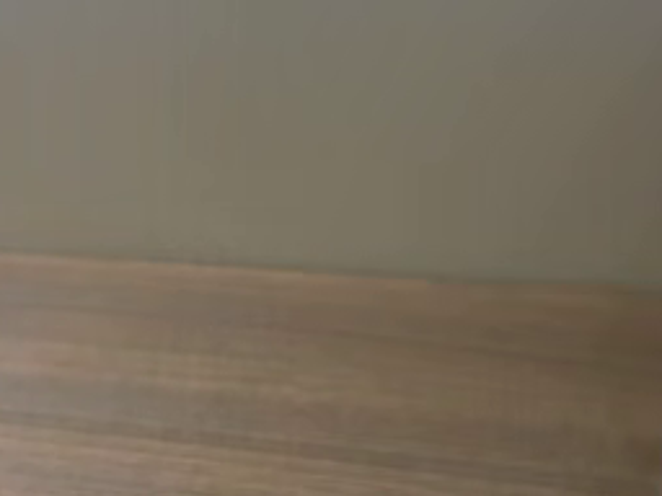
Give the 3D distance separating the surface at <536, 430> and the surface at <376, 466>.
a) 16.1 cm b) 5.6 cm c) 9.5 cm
c) 9.5 cm
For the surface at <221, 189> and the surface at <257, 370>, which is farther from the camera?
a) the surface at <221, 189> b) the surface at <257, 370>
a) the surface at <221, 189>
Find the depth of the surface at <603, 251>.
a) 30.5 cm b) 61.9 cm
b) 61.9 cm
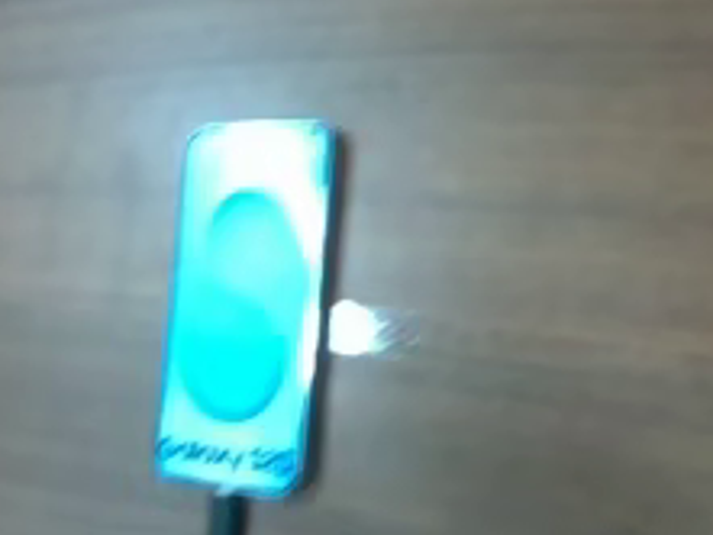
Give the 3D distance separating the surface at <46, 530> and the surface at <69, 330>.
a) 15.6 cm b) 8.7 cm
b) 8.7 cm
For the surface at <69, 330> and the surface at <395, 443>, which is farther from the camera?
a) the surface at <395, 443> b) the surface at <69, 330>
b) the surface at <69, 330>
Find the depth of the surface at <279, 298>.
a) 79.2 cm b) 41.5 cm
b) 41.5 cm
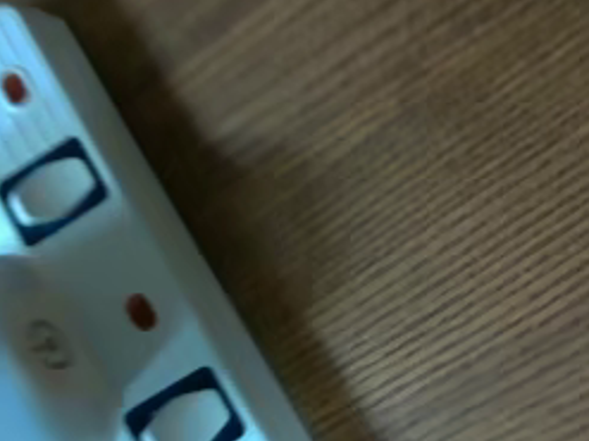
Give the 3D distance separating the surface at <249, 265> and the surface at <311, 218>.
1.8 cm.
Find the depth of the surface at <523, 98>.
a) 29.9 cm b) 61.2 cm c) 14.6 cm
c) 14.6 cm
